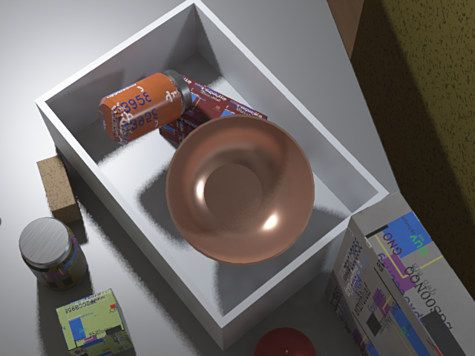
Query: What is the Euclidean distance between point (177, 35) and the box at (95, 325) in cm? Format: JSON
Result: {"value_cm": 42.3}
Query: What is the Euclidean distance between point (145, 340) and the jar at (145, 106) in cm? Format: JSON
Result: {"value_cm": 29.5}
Query: What is the Euclidean distance between point (379, 350) and point (202, 192) in cm? Format: JSON
Result: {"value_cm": 29.4}
